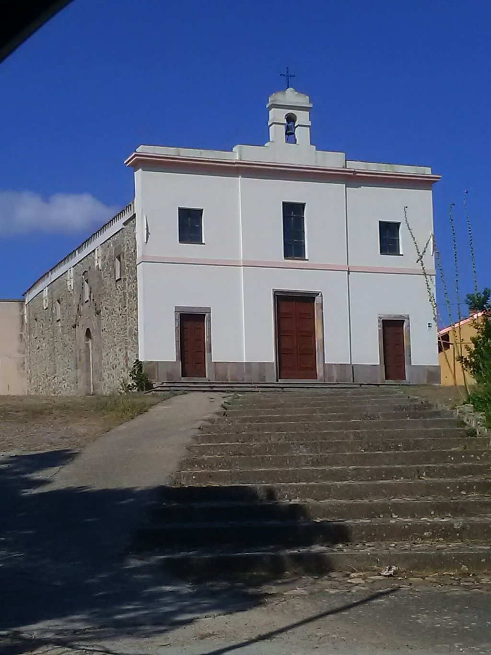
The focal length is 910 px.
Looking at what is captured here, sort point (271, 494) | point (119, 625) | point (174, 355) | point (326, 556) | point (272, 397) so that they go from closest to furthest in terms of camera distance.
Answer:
point (119, 625) < point (326, 556) < point (271, 494) < point (272, 397) < point (174, 355)

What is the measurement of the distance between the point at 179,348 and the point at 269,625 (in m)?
18.1

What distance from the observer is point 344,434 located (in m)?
12.2

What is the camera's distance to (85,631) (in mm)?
6102

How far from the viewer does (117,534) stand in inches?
332

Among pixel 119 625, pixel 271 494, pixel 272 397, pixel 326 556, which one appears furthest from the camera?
pixel 272 397

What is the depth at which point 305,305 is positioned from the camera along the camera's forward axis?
25.7 metres

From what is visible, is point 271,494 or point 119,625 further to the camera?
point 271,494

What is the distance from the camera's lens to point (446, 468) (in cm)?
1041

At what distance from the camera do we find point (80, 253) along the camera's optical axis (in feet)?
103

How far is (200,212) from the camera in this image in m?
24.9

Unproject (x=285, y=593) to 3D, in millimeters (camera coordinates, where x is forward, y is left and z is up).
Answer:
(7113, -308, -2068)

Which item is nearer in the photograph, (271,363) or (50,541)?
(50,541)

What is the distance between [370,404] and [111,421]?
4300 millimetres

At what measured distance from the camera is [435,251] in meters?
9.95

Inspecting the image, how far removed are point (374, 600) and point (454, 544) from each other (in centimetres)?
186

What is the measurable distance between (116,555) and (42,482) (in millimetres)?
2684

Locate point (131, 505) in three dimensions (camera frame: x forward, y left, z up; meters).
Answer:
(9.21, 1.15, -1.79)

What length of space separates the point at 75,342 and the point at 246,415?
18.0m

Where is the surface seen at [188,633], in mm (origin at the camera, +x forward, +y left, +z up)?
(6055, 376, -2027)

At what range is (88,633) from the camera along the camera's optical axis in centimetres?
606

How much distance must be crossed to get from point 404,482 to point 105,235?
19.8m

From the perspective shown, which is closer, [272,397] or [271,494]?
[271,494]
